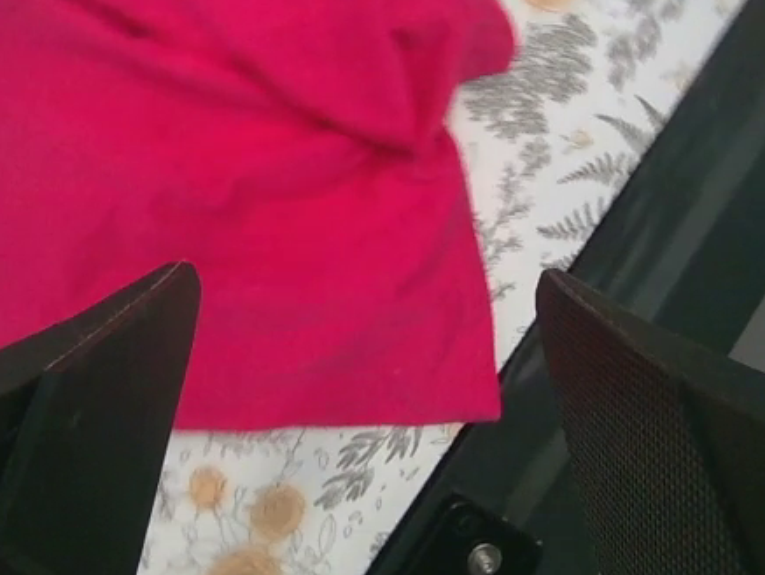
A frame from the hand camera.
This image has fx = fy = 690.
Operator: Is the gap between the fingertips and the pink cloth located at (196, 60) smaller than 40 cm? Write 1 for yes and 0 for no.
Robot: 1
